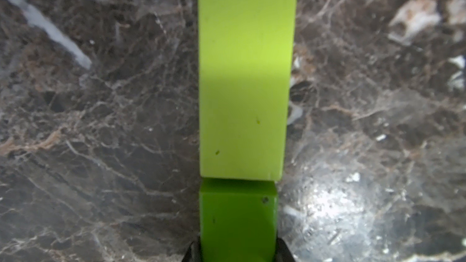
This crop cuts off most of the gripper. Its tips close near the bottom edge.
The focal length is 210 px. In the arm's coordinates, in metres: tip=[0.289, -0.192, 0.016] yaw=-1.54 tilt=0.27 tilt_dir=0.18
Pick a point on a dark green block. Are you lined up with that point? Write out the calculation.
Dark green block: pixel (237, 207)
Spot straight below the gripper: (233, 248)
Offset right in the image ≈ 0.002 m
Offset up in the image ≈ 0.027 m
Image right, in the arm's axes = (cos(yaw), sin(yaw)) = (cos(-1.54), sin(-1.54)) = (0.031, -1.000)
Image up, in the arm's axes = (-sin(yaw), cos(yaw)) = (1.000, 0.031)
Move = offset right × image right + offset up × image up = 0.002 × (0.031, -1.000) + 0.027 × (1.000, 0.031) = (0.027, -0.001) m
Target = tip + move = (0.289, -0.192) + (0.027, -0.001) = (0.316, -0.193) m
Length of the move = √(0.027² + (-0.001)²) = 0.027 m
Lined up (within 0.02 m)? 0.027 ≥ 0.02, so no
